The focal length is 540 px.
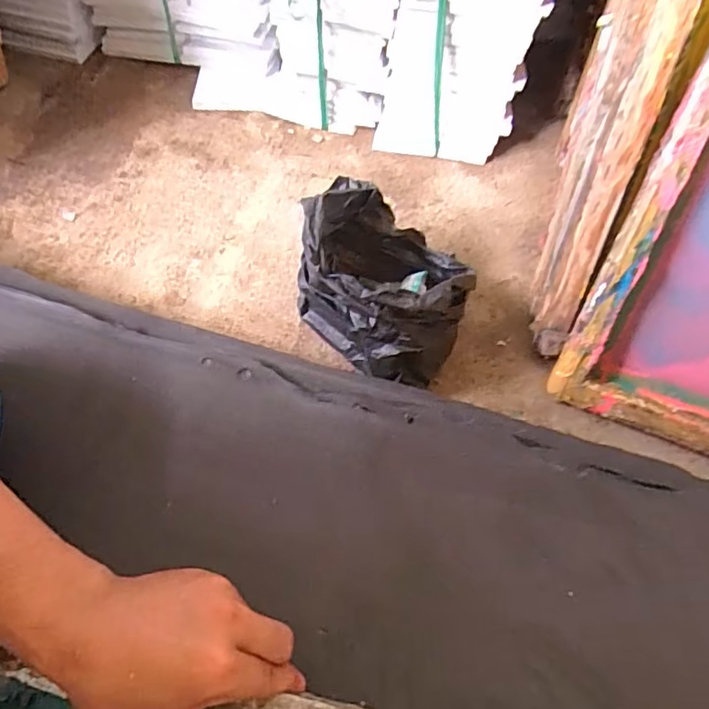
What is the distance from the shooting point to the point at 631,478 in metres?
0.416

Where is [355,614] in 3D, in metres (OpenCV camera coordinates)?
(0.001, 0.186, 0.397)

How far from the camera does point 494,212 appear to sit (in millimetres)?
663

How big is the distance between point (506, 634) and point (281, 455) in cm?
21.0

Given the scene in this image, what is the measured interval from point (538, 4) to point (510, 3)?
29mm

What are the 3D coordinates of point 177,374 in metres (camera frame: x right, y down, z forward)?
(-0.154, 0.017, 0.475)

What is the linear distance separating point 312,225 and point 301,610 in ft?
1.021

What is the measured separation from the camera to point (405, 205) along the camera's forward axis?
0.663m

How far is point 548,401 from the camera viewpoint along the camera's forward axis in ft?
1.771

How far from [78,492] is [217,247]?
1.017 ft

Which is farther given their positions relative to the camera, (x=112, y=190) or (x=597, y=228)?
(x=112, y=190)

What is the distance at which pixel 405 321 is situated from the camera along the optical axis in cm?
46.5

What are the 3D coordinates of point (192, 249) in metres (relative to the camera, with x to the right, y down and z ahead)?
(-0.188, -0.122, 0.628)

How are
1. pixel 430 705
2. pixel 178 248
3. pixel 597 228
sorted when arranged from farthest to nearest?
1. pixel 178 248
2. pixel 597 228
3. pixel 430 705

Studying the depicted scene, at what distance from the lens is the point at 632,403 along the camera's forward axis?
19.91 inches

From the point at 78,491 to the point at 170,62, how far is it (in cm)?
63.2

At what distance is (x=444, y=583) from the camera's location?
0.403 meters

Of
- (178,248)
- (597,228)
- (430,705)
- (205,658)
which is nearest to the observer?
(205,658)

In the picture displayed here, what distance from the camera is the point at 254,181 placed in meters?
0.684

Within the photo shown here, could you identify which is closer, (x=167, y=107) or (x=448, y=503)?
(x=448, y=503)

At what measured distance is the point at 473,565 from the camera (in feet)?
1.333

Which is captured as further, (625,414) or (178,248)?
(178,248)

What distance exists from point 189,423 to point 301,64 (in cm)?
46.2
